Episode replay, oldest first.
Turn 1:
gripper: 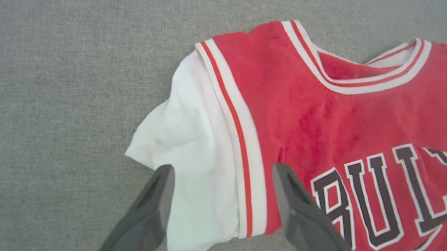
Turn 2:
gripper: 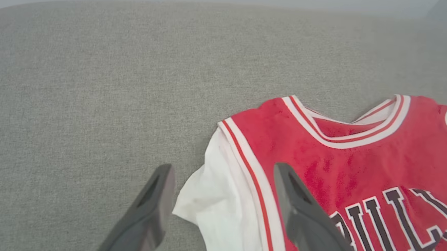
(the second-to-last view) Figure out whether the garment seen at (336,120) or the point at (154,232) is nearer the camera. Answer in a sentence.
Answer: The point at (154,232) is the nearer one.
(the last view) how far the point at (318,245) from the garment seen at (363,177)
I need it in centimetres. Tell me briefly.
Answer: Around 19.9 cm, point to point.
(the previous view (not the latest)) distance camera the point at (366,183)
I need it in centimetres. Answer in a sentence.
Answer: It's roughly 17.0 cm from the lens.
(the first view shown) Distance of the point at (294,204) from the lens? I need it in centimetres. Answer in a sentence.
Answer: Its depth is about 7.8 cm.
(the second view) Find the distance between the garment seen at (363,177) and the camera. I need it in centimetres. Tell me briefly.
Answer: Approximately 23.1 cm.
